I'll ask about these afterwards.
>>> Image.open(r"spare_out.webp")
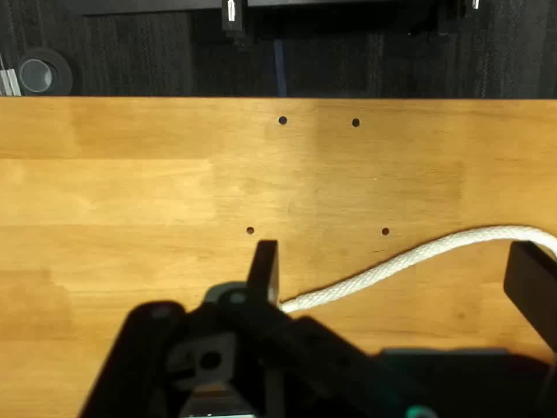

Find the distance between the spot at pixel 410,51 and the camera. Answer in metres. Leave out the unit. 1.21
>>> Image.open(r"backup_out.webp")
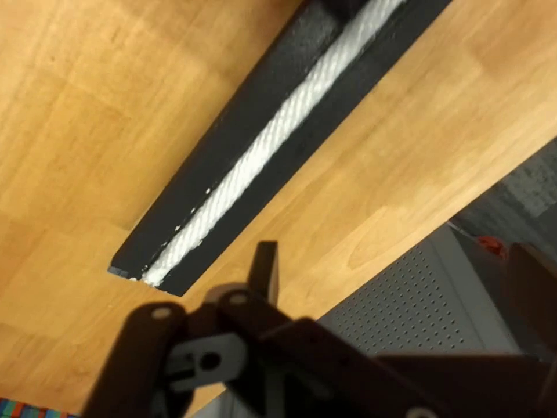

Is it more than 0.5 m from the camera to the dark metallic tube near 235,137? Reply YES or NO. NO
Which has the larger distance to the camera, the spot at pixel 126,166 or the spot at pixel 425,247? spot at pixel 425,247
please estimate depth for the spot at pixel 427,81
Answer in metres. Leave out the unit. 0.34
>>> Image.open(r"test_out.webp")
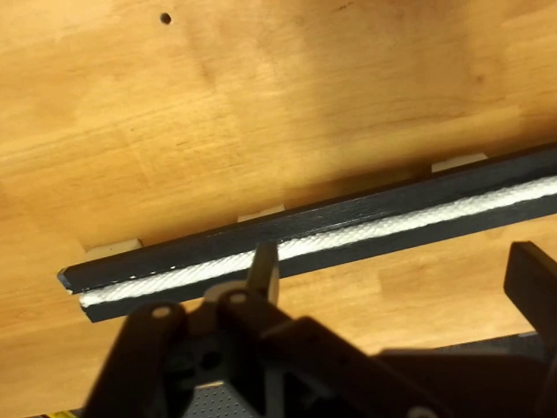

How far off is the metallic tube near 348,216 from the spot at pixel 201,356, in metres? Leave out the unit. 0.29
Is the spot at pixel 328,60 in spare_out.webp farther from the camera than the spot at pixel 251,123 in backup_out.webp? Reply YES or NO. YES
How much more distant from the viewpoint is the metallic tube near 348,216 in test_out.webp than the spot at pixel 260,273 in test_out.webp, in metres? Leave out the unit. 0.26
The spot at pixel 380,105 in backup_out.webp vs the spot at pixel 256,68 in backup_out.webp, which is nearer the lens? spot at pixel 256,68 in backup_out.webp
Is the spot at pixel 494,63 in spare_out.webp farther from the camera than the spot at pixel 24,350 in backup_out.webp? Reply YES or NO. YES
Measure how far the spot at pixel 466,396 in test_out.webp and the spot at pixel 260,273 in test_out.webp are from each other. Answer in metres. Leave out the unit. 0.07
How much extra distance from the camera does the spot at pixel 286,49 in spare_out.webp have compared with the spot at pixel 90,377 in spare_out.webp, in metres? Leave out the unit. 0.66
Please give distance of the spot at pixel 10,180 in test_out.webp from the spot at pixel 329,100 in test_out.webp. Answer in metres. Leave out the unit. 0.34
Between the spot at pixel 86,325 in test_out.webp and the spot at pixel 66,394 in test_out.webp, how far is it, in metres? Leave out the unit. 0.15
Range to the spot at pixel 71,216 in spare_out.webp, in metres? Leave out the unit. 0.52
